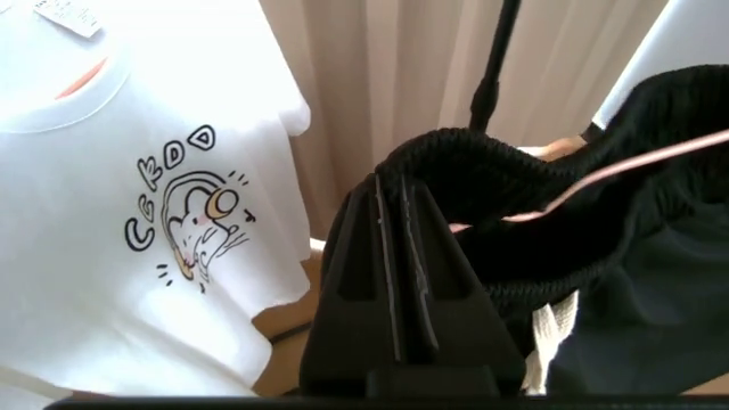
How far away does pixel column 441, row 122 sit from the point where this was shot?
Looks like 1154 mm.

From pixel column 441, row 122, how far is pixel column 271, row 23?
About 616 mm, straight-line.

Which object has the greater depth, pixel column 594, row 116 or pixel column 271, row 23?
The farther one is pixel column 594, row 116.

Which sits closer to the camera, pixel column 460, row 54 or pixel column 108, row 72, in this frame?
That would be pixel column 108, row 72.

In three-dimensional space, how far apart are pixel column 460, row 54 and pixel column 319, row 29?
About 410 mm, straight-line.

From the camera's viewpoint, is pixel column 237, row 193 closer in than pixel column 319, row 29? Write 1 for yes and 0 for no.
1

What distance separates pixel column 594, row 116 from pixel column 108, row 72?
About 1668 mm.

